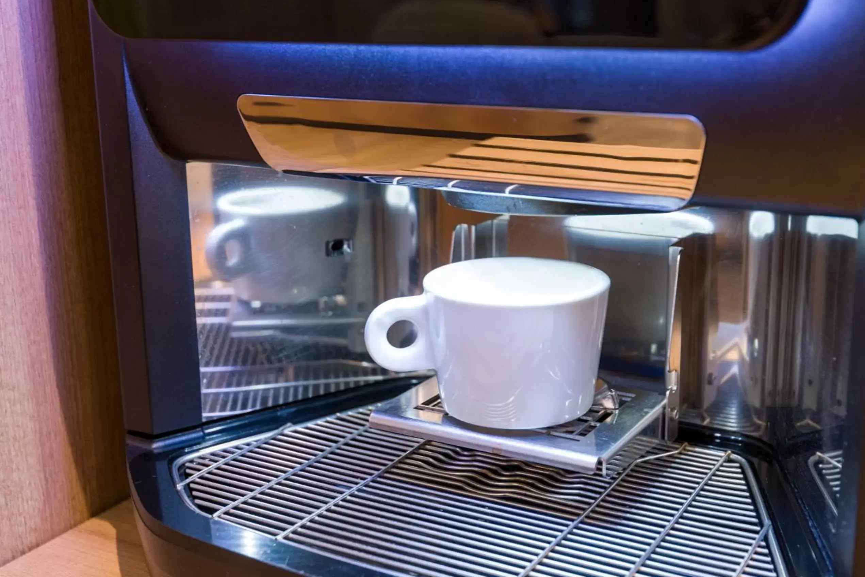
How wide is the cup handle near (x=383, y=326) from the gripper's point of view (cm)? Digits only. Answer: 3.2
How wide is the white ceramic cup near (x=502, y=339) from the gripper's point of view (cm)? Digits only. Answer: 11.6
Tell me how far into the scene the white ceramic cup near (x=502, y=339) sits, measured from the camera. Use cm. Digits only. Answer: 68.4
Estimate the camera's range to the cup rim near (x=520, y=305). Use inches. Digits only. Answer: 26.7
